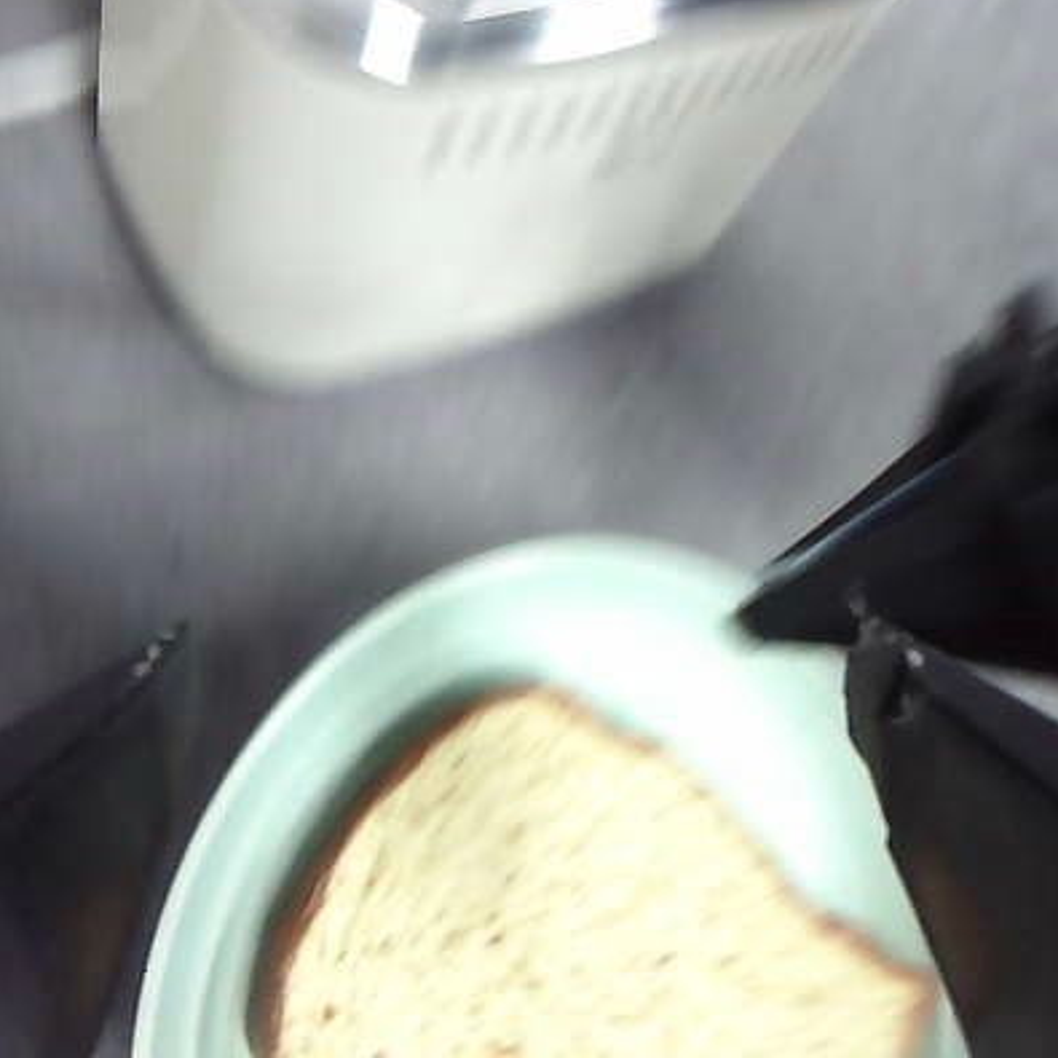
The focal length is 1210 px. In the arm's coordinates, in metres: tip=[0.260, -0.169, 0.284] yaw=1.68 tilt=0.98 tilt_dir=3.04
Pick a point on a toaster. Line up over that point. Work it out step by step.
Toaster: at (373, 175)
Going straight down, the gripper lands at: (246, 1016)
Error right in the image ≈ -0.006 m (as if seen from straight overhead; perspective puts the point's pixel right of the landing spot)
Error up in the image ≈ 0.195 m
Image right, in the arm's axes = (cos(yaw), sin(yaw)) = (cos(1.68), sin(1.68)) = (-0.109, 0.994)
Image up, in the arm's axes = (-sin(yaw), cos(yaw)) = (-0.994, -0.109)
Move = error right × image right + error up × image up = -0.006 × (-0.109, 0.994) + 0.195 × (-0.994, -0.109) = (-0.193, -0.027) m
Goal = tip + move = (0.260, -0.169) + (-0.193, -0.027) = (0.067, -0.196) m
Length of the move = √((-0.193)² + (-0.027)²) = 0.195 m
Lined up to begin with (within 0.02 m)? 0.195 ≥ 0.02, so no
